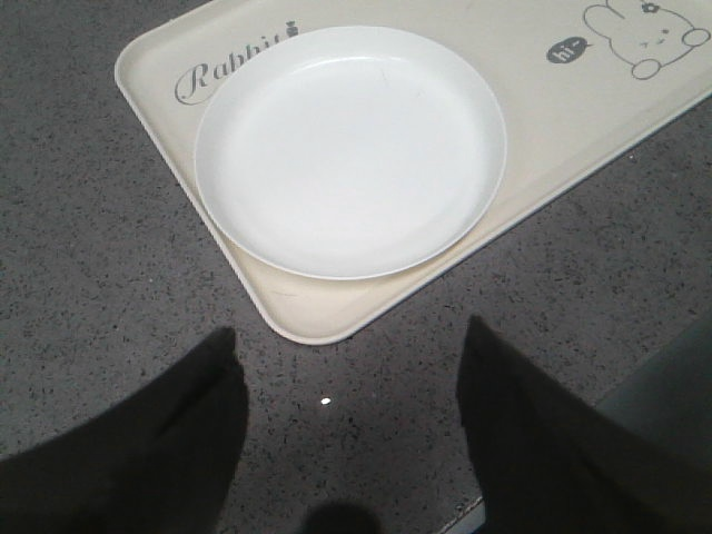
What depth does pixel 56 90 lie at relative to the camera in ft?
1.256

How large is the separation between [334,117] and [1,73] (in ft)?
0.816

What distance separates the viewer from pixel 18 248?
1.066 feet

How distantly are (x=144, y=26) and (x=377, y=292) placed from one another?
0.905 ft

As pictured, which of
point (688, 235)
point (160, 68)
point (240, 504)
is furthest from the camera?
point (160, 68)

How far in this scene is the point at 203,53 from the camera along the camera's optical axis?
1.268 feet

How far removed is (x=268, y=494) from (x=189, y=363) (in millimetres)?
183

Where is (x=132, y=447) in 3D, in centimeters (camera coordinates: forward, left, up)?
(7.2, 2.9, -2.7)

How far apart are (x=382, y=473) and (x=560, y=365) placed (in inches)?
3.97

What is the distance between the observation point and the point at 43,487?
63 millimetres

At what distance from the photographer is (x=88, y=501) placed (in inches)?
2.39

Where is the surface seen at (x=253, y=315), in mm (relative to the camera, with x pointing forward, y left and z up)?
(294, 56, -39)

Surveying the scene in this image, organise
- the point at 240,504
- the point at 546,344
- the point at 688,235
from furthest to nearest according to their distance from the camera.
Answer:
the point at 688,235 → the point at 546,344 → the point at 240,504

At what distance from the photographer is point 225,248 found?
29.9 cm

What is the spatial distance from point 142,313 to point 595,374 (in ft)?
0.775

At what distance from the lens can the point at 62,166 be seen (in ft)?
1.151

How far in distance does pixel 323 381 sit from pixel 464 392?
0.547 ft

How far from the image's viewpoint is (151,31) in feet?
1.259

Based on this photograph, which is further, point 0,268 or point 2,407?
point 0,268

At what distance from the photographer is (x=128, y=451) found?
7.1 cm

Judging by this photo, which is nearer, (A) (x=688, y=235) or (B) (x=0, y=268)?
(A) (x=688, y=235)

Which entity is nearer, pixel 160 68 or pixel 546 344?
pixel 546 344

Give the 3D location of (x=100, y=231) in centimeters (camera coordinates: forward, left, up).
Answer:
(32.6, 15.2, 0.6)
